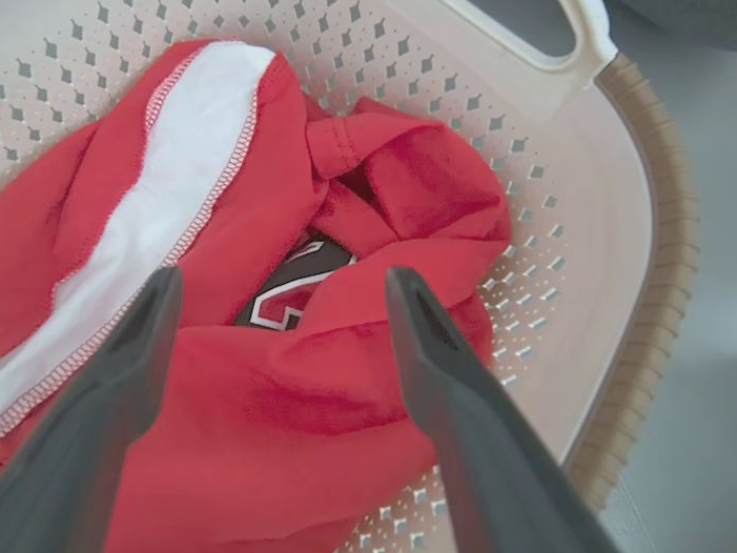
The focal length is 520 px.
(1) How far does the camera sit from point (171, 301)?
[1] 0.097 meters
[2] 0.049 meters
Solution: 1
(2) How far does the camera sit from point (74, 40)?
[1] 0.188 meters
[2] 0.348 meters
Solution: 1
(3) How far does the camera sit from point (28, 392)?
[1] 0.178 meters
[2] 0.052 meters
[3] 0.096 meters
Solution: 1
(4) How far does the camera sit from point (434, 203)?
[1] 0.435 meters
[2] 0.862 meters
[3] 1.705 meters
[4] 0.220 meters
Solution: 4
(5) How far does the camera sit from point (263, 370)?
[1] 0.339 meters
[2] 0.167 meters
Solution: 2
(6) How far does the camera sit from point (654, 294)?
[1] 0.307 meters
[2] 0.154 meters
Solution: 2
